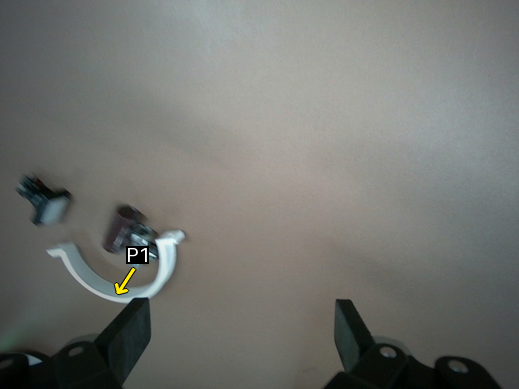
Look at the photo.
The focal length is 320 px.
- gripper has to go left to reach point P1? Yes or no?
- Yes
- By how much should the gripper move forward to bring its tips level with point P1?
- 10.9 inches
